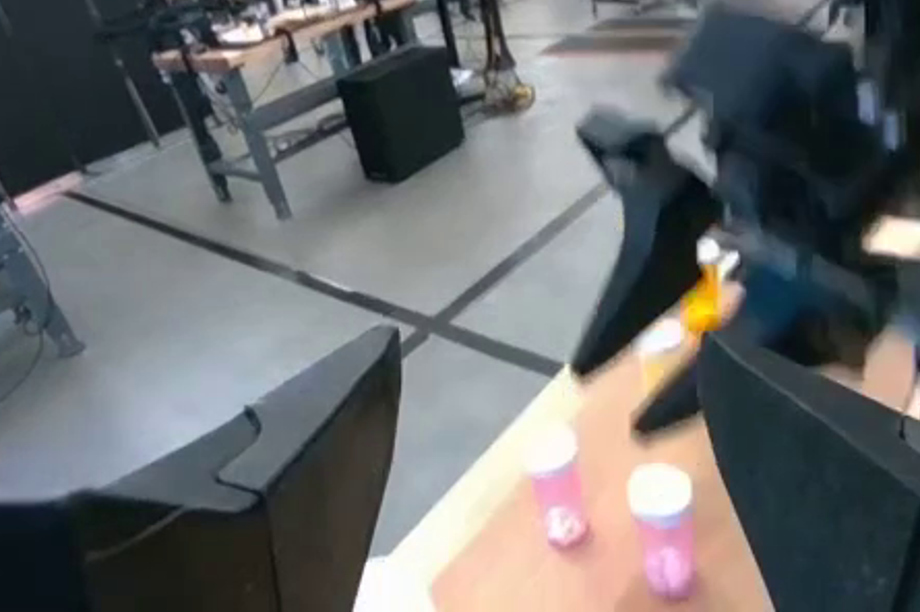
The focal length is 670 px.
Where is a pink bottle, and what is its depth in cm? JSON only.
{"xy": [656, 484], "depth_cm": 28.4}
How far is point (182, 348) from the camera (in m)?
2.414
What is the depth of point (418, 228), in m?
2.933
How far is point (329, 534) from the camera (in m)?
0.073
